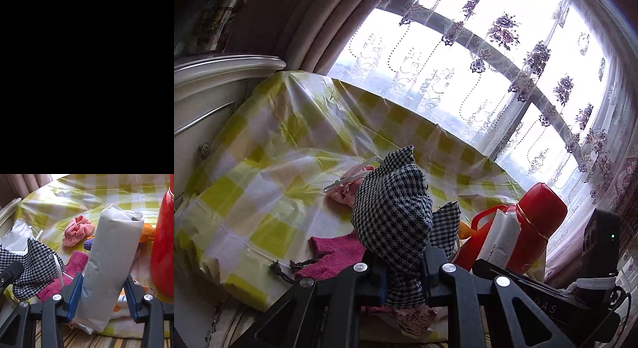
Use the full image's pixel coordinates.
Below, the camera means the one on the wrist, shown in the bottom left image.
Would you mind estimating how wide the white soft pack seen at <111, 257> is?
About 3.8 cm.
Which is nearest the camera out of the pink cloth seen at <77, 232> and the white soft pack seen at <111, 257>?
Should be the white soft pack.
